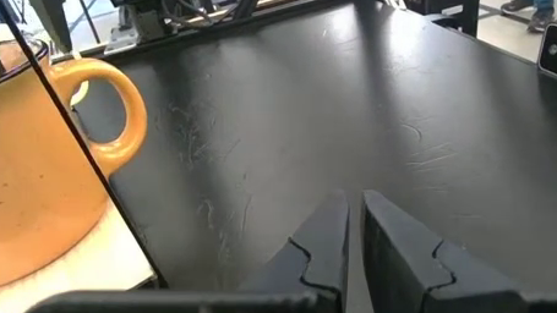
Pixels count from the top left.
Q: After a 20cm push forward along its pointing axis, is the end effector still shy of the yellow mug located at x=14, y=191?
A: No
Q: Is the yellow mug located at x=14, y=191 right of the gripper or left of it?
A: In this image, the yellow mug located at x=14, y=191 sits on the gripper's left.
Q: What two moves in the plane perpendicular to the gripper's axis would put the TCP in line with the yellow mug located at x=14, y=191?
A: The sideways and vertical offset from the gripper's axis to the yellow mug located at x=14, y=191 is 15.9cm left and 3.3cm down.
